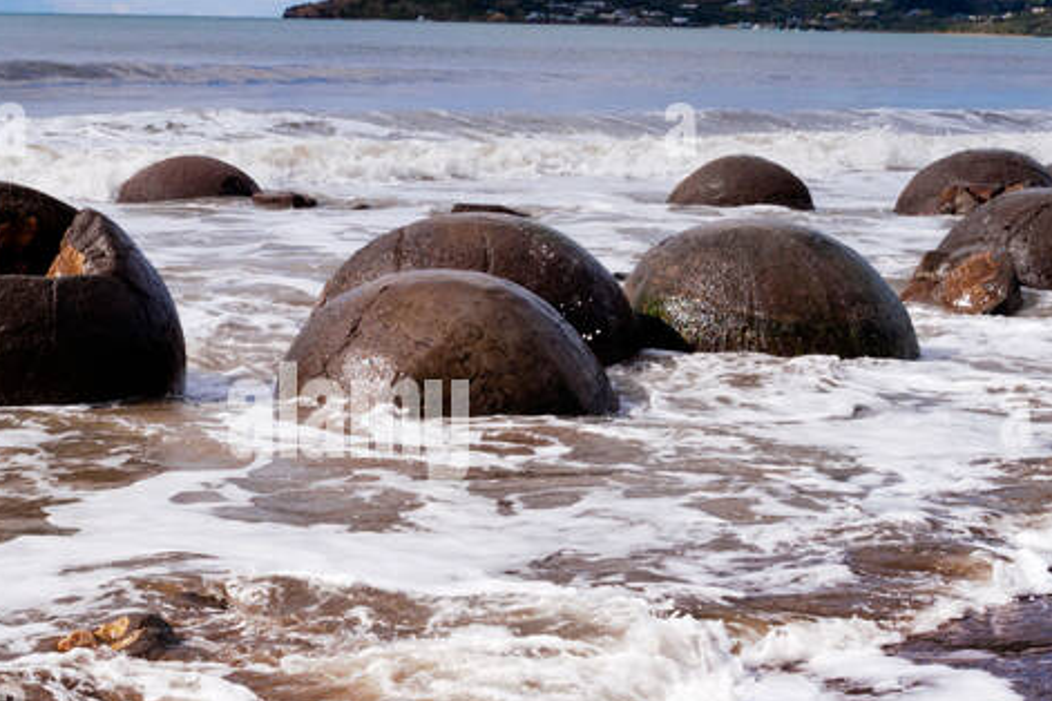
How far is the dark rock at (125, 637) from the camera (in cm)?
539.8
